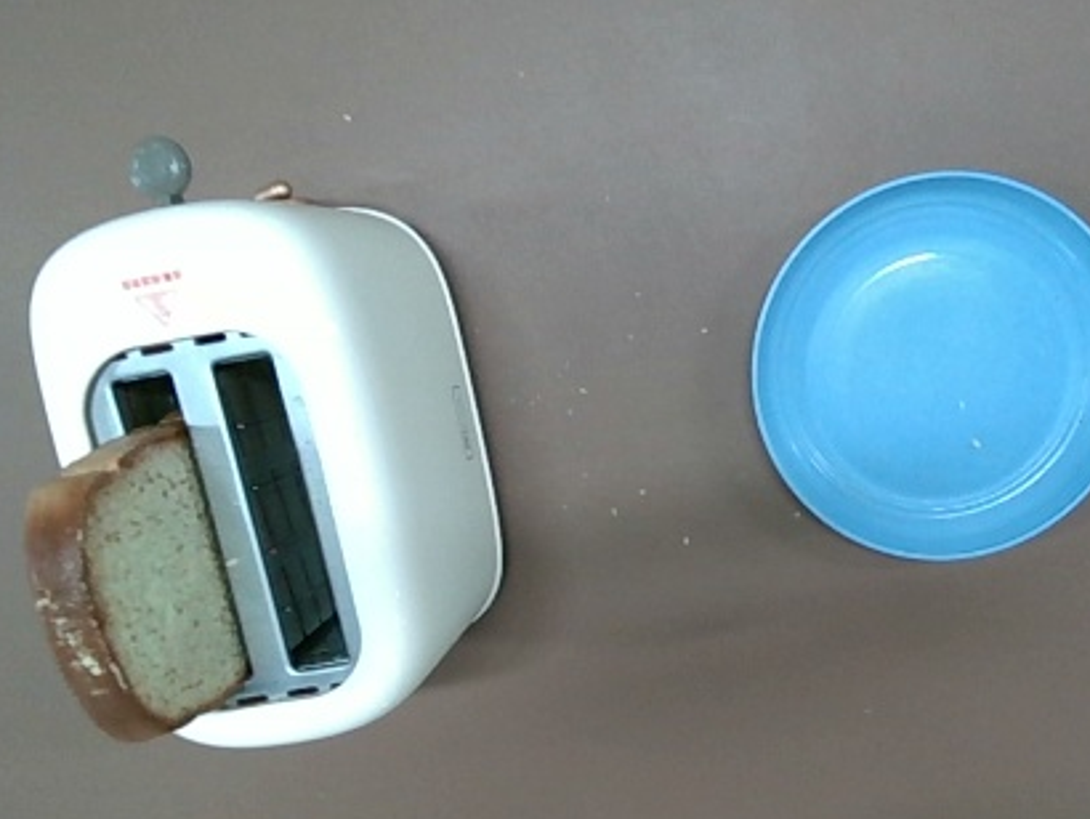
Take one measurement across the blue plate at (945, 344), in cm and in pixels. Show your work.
Real size ~ 19.8 cm
Edge pixels: (946, 174), (946, 559)
Size in the image = 559 - 174 = 385 px
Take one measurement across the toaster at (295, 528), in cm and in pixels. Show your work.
Real size ~ 21.5 cm
Edge pixels: (206, 201), (349, 726)
Size in the image = sqrt((349 - 206)**2 + (726 - 201)**2) = 544 px
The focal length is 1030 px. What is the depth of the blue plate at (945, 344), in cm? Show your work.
Distance = focal length * real size / size in the image = 1030 * 19.8 / 385 = 53.0 cm
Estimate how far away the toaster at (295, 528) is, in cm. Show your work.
Distance = focal length * real size / size in the image = 1030 * 21.5 / 544 = 40.7 cm
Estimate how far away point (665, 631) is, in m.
0.581
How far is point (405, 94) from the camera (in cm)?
52.8
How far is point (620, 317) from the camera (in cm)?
54.8
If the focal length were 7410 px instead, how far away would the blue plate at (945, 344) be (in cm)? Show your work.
Distance = focal length * real size / size in the image = 7410 * 19.8 / 385 = 381.1 cm
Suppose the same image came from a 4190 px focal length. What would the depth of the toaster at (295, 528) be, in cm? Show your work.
Distance = focal length * real size / size in the image = 4190 * 21.5 / 544 = 165.6 cm
